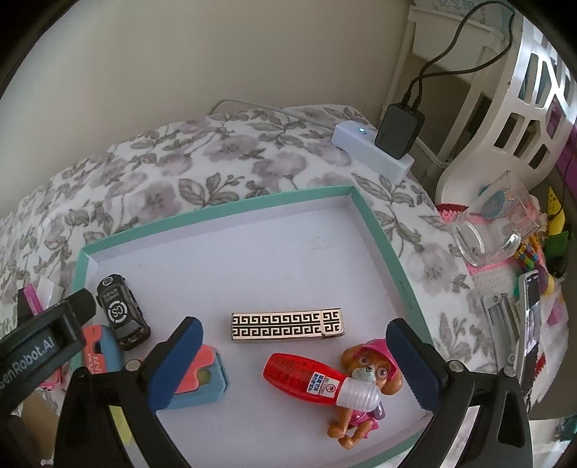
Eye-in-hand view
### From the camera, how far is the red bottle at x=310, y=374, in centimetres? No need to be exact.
Depth: 12 cm.

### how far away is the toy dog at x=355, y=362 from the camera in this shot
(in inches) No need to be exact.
Close to 5 in.

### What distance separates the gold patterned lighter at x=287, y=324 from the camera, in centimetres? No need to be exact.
I'd estimate 15 cm.

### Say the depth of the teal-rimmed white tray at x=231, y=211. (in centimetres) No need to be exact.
Its depth is about 19 cm.

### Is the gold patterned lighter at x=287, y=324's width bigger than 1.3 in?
no

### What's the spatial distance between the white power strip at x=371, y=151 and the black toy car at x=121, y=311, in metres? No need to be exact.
roughly 0.32 m

